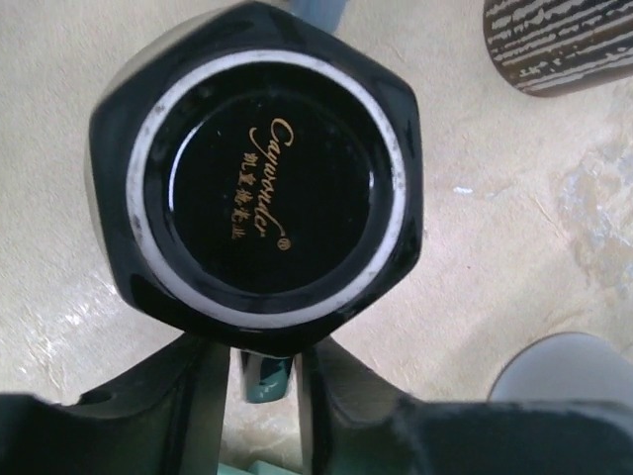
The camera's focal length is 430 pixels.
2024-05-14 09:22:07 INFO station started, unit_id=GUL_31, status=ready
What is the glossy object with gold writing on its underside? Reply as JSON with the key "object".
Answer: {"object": "mug"}
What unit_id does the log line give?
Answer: The log line gives the unit_id as GUL_31.
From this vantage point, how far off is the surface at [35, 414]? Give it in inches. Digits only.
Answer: 1.4
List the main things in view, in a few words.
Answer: Upturned mug, gripper fingers, brown striped object, round whitish object
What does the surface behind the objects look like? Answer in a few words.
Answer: Pale beige, worn and patchy
